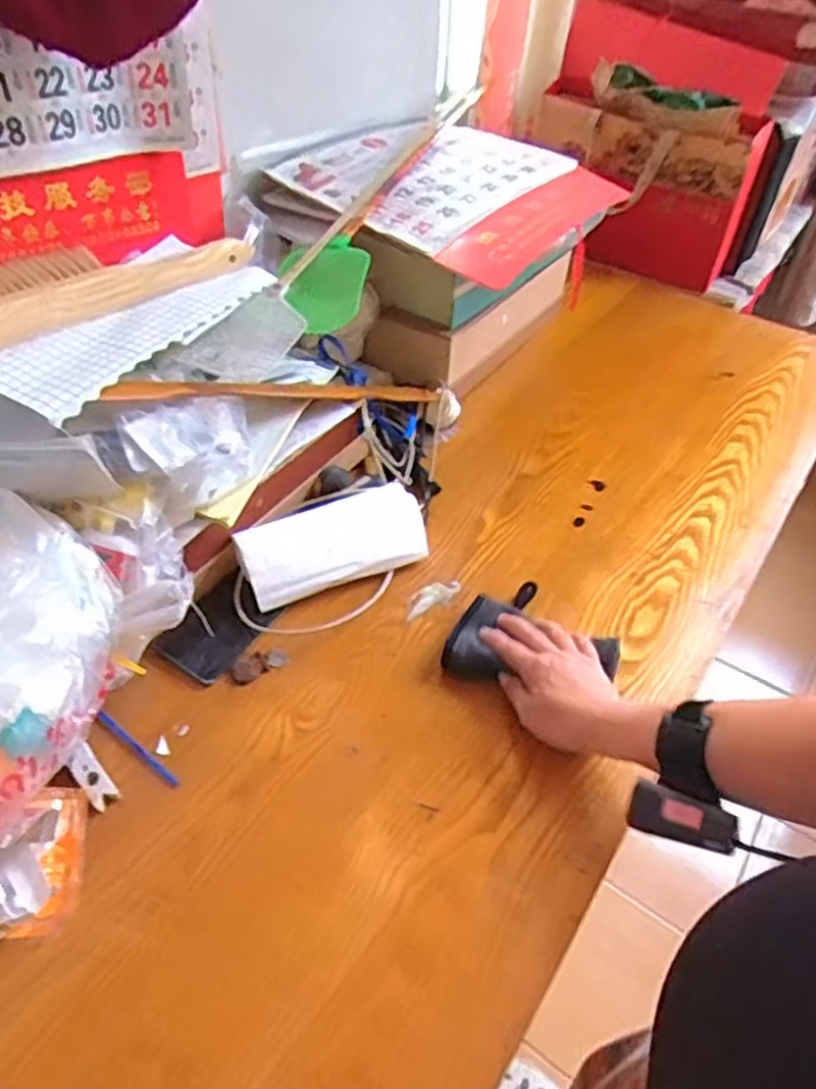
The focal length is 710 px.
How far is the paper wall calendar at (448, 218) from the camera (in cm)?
93.0
